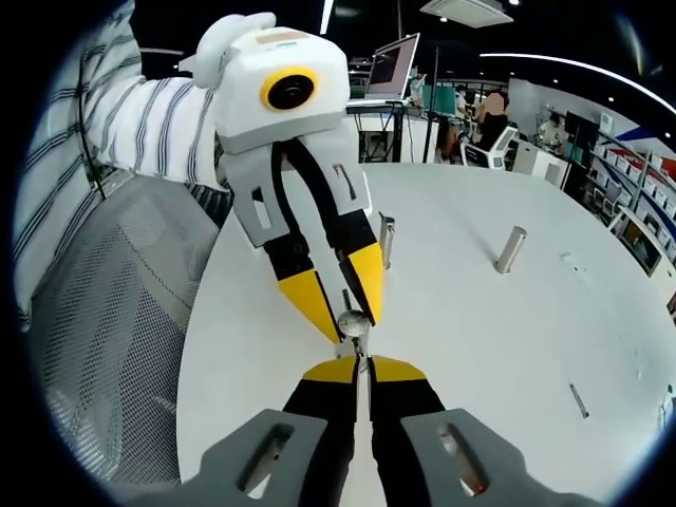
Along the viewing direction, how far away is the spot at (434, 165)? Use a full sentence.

The spot at (434, 165) has a depth from the camera of 58.5 cm.

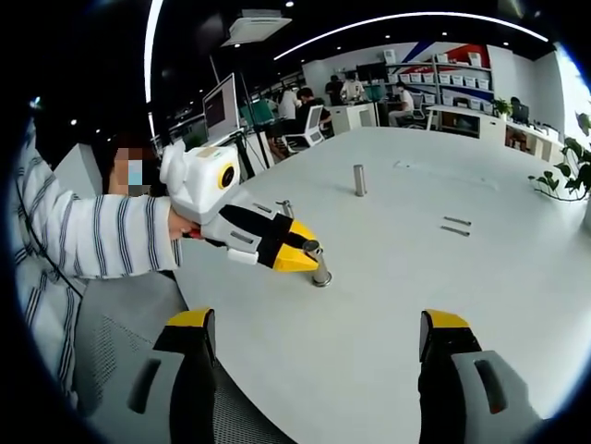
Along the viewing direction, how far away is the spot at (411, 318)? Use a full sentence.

The spot at (411, 318) has a depth from the camera of 17.5 cm.

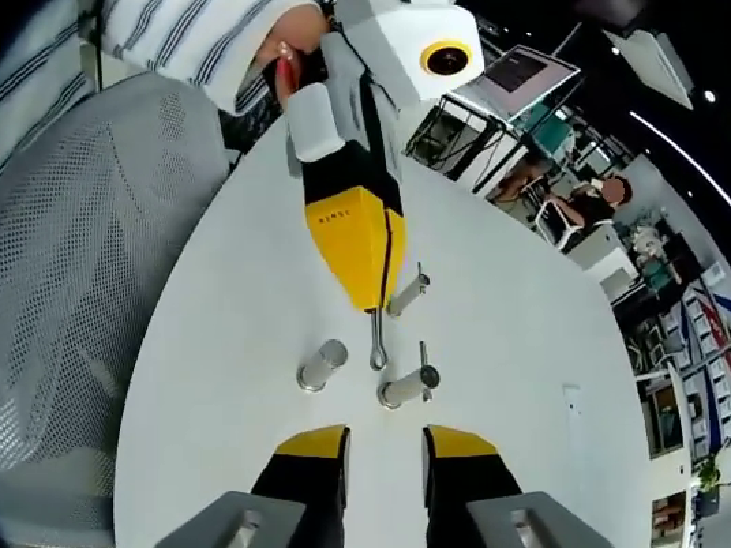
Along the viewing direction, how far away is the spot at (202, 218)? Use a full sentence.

The spot at (202, 218) has a depth from the camera of 27.7 cm.

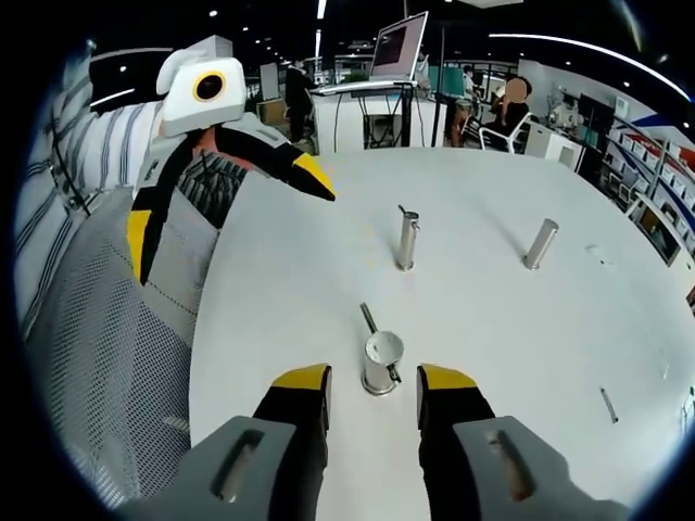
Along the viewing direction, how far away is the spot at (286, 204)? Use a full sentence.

The spot at (286, 204) has a depth from the camera of 33.8 cm.

